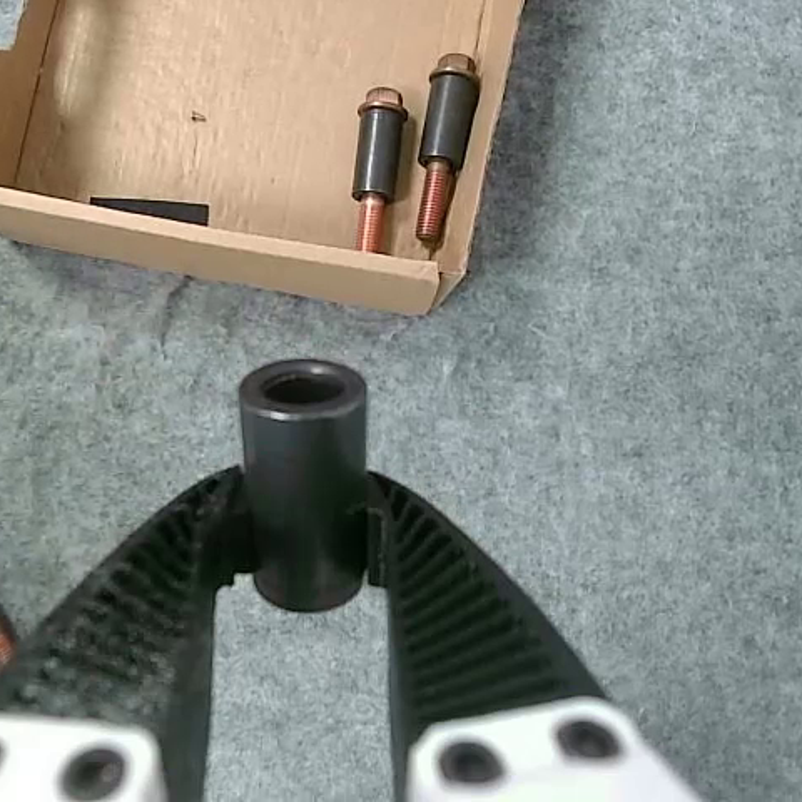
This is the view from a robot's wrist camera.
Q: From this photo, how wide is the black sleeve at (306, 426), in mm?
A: 20 mm
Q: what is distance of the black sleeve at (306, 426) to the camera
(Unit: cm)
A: 11.7 cm
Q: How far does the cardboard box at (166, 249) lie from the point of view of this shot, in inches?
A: 10.9 in
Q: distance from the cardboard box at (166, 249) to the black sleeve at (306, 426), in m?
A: 0.180 m
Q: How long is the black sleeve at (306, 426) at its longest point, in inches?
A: 1.7 in
